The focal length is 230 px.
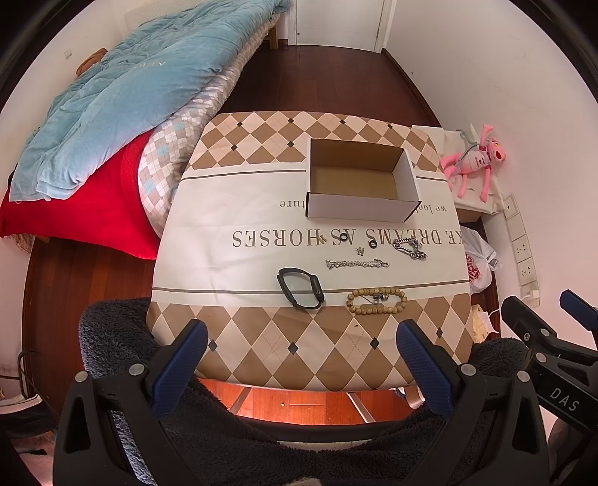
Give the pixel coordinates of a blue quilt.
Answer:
(123, 94)

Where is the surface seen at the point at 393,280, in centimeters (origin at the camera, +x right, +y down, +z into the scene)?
(14.9, 4.4, 34.7)

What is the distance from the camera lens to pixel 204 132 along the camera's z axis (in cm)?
46.2

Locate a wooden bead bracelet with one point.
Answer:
(376, 301)

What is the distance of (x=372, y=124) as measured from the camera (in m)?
0.475

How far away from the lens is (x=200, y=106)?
502 millimetres

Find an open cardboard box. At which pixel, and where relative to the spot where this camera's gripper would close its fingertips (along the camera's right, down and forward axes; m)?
(359, 185), offset (0.110, -0.162, 0.275)

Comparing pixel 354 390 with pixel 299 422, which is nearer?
pixel 354 390

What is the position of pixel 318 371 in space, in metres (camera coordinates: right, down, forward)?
(0.026, 0.169, 0.300)

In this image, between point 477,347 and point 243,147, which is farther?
point 243,147

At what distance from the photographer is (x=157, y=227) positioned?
18.63 inches

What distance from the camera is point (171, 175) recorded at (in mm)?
429

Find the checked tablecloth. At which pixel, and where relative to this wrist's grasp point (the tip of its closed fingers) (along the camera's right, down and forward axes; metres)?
(262, 232), offset (-0.063, -0.070, 0.242)

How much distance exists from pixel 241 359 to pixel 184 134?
0.516 m

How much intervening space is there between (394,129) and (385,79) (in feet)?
4.821

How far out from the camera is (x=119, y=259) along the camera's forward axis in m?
0.816

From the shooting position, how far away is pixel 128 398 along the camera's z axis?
0.152ft

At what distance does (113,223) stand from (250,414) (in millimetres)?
735

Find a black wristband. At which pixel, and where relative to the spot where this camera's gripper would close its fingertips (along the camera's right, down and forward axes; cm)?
(300, 288), offset (0.0, 1.7, 21.2)

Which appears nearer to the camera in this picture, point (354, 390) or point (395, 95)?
point (354, 390)

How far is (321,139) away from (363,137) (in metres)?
0.156

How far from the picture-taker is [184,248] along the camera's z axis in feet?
1.185

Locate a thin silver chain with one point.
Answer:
(357,264)
